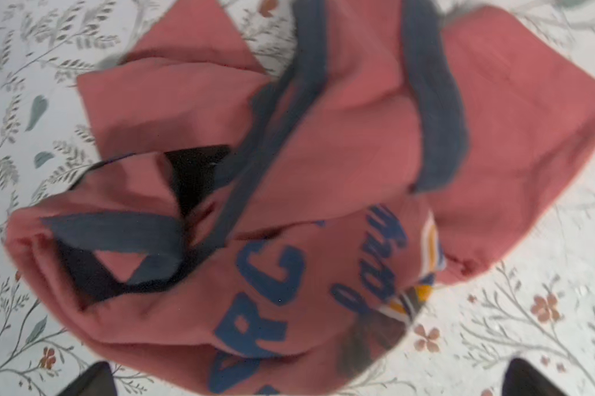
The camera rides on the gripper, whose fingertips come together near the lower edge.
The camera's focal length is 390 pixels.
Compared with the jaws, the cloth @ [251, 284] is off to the left.
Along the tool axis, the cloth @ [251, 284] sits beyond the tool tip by 4.4 centimeters.
